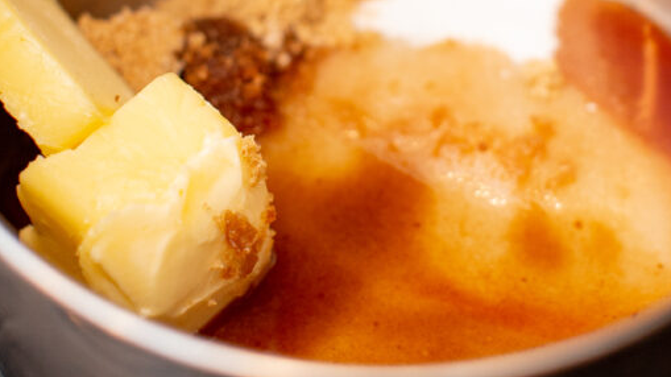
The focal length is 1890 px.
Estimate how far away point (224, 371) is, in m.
0.262
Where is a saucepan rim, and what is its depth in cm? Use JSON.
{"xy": [367, 373], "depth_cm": 25.9}
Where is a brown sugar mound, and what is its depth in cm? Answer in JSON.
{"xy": [236, 7], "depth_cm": 39.3}
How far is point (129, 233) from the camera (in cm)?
30.5
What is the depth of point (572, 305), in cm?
34.1
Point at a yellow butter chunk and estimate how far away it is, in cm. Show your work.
Location: (157, 204)
Endpoints: (28, 166), (272, 243)
Span in pixels = √((272 − 28)² + (243 − 166)²) = 256 px
True span ≈ 4.2 cm
Depth = focal length × true span ÷ span in pixels = 1890 × 4.2 ÷ 256 = 31.0 cm
